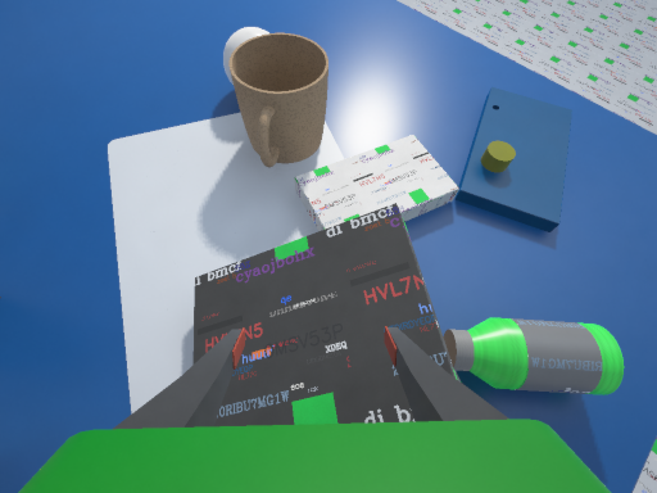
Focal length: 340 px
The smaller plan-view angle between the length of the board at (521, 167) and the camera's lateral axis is 67 deg.
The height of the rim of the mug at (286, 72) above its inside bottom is 89 millimeters.
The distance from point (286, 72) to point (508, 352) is 347 millimeters.
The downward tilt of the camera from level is 61 deg.
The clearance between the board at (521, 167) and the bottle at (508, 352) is 106 millimeters.
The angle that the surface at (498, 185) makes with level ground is 0 deg.
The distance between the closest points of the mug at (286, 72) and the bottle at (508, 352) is 219 millimeters.
